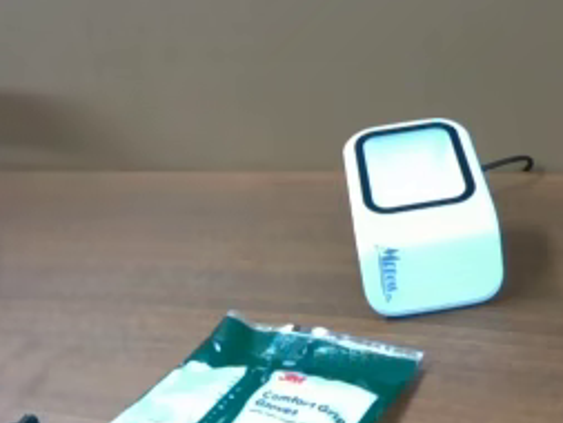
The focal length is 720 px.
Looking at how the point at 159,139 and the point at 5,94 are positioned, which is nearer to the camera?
the point at 159,139

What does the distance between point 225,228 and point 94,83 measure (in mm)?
249

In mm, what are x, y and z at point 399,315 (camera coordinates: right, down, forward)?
(75, 65, 448)

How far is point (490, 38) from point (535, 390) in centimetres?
31.9

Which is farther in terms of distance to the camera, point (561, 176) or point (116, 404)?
point (561, 176)

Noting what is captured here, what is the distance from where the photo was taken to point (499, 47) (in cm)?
57.4

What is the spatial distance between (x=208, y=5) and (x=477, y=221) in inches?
14.25

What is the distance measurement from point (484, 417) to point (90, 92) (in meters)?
0.558

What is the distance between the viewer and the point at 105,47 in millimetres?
740

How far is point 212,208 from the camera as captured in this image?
26.18 inches

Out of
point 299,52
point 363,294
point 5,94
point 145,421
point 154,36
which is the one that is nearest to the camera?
point 145,421

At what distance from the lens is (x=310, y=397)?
37.4 centimetres

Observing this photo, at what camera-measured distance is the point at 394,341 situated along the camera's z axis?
0.430m

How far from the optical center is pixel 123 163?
801mm

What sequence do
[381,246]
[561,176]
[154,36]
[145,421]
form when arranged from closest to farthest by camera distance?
1. [145,421]
2. [381,246]
3. [561,176]
4. [154,36]

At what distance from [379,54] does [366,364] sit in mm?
312

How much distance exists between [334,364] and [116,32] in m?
0.447

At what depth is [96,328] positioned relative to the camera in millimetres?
516

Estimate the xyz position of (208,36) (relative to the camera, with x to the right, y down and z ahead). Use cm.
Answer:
(-6.5, -16.2, 68.6)

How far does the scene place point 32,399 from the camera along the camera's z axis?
45.6 cm

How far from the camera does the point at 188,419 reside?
0.386m

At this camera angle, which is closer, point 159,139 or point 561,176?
point 561,176

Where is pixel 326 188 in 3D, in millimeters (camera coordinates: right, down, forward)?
(43, -21, 660)
